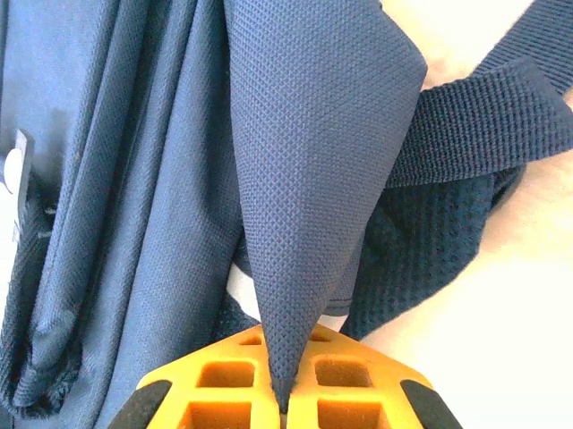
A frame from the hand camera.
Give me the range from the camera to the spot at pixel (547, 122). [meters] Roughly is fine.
0.09 meters
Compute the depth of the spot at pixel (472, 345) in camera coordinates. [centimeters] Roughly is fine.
12 centimeters
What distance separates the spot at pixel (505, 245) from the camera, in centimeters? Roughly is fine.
11 centimeters
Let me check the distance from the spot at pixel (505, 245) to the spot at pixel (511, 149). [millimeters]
31 millimeters
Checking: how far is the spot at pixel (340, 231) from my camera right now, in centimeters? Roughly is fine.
7 centimeters
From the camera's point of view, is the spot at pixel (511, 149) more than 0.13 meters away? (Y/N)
N
